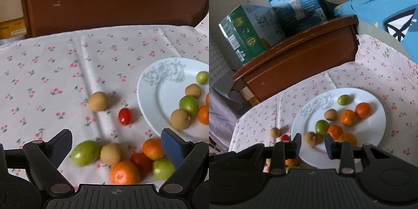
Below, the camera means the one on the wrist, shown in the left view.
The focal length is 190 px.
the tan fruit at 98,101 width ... 2.8 centimetres
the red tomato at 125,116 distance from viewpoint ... 25.5 centimetres
